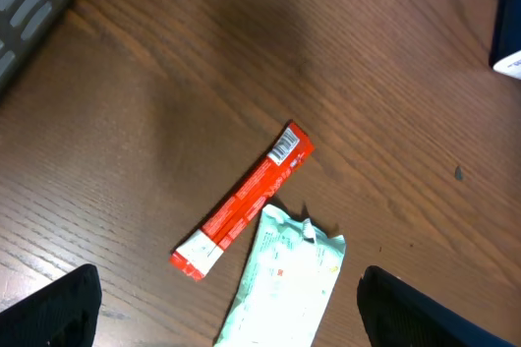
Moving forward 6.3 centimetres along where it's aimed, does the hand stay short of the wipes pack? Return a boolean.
True
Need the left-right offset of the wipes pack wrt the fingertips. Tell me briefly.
Approximately 5.6 centimetres to the right.
